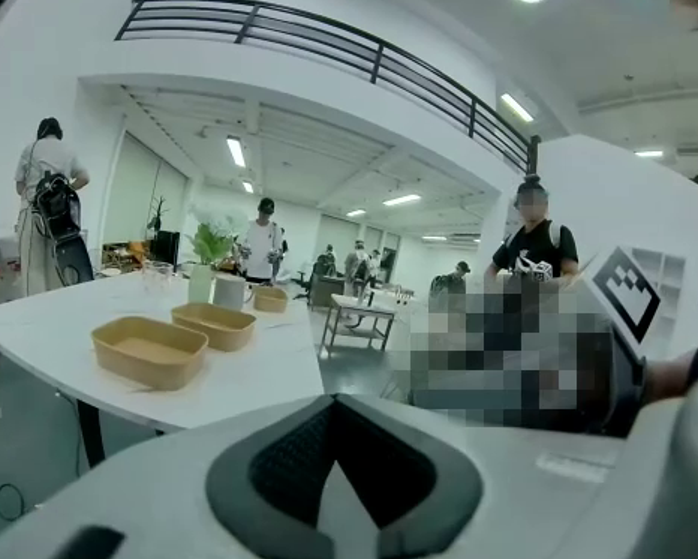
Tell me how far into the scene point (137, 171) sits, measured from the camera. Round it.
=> about 2.8 m
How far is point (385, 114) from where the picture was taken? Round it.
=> about 2.1 m
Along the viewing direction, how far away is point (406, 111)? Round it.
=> about 2.2 m
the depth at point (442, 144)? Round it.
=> about 2.4 m
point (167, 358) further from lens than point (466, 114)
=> no
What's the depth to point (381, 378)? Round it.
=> about 1.9 m
